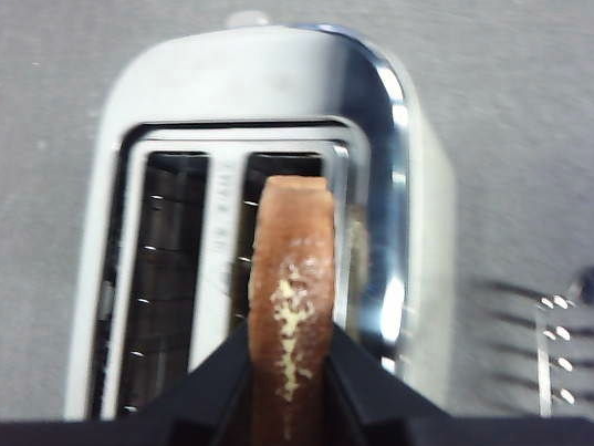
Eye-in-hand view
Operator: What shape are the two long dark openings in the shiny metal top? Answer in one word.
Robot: Rectangular
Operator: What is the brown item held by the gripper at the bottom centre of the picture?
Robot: It is a slice of bread.
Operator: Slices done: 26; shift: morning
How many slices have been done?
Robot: 26 slices have been done.
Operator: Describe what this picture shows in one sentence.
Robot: A gripper holds a browned slice of bread over a two-slot toaster on a grey surface, with some metal prongs off to the right.
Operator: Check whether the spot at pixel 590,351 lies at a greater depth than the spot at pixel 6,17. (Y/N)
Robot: N
